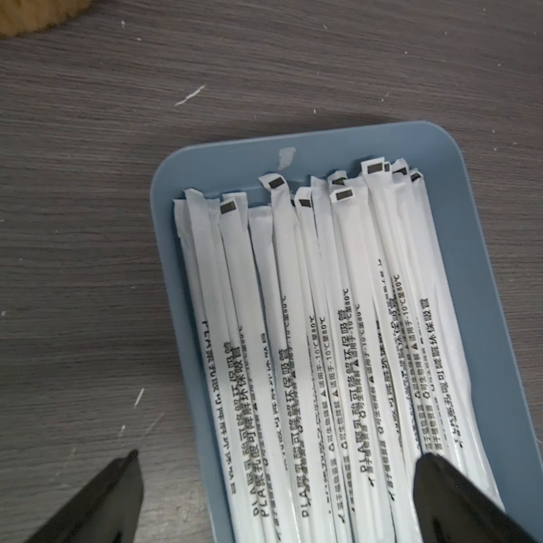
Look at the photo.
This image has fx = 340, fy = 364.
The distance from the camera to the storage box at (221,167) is 189mm.
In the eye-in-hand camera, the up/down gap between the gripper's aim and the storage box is 61mm up.
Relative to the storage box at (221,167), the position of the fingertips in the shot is lower.
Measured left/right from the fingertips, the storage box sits 27mm left.
